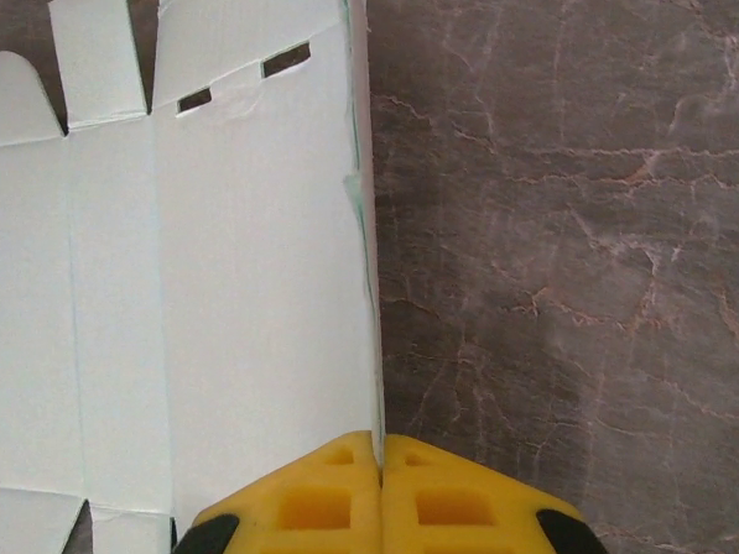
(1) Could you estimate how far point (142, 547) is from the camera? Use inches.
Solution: Depth: 6.9 inches.
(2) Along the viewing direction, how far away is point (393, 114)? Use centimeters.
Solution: It's 18.0 centimeters away.
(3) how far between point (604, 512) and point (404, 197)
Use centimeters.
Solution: Straight line: 12.3 centimeters.
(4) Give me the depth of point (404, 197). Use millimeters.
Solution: 175 millimeters or so.
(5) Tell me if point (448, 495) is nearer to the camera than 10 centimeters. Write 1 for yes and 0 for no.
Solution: 1
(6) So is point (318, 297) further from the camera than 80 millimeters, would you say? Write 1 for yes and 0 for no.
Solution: 1
